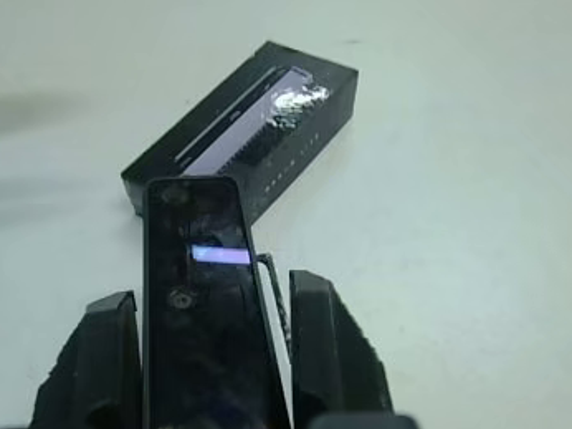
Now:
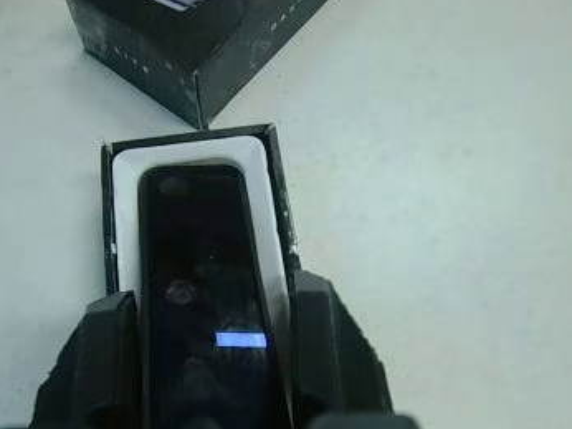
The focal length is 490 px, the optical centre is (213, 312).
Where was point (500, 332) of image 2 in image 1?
[460, 398]
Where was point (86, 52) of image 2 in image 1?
[135, 213]
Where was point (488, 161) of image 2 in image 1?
[437, 271]
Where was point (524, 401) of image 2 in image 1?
out of view
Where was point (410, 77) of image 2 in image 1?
[372, 215]
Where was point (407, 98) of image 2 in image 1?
[371, 230]
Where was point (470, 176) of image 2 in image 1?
[424, 282]
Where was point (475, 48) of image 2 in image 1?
[419, 192]
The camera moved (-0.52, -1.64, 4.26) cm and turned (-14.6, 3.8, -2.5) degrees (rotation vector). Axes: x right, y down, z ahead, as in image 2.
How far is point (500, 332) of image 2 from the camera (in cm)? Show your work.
Match in image 1: (460, 398)
Lens distortion: small
Without the rotation = (460, 398) rotated by (14.6, -3.8, 2.5) degrees = (416, 281)
Parallax in x = 416 - 500 = -84 px
Pixels from centre = 416 - 213 = 203 px
Depth = (focal length * move right - pixels from centre * move ahead) / parallax = (490 * (-0.52) - 203 * 4.26) / (-84) = (-254.8 - 864.78) / (-84) = -1119.58 / (-84) = 13.3 cm
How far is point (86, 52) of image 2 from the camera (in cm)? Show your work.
Match in image 1: (135, 213)
Lens distortion: small
Without the rotation = (135, 213) rotated by (14.6, -3.8, 2.5) degrees = (100, 66)
Parallax in x = 100 - 86 = 14 px
Pixels from centre = 100 - 213 = -113 px
Depth = (focal length * move right - pixels from centre * move ahead) / parallax = (490 * (-0.52) - (-113) * 4.26) / 14 = (-254.8 - (-481.38)) / 14 = 226.58 / 14 = 16.2 cm
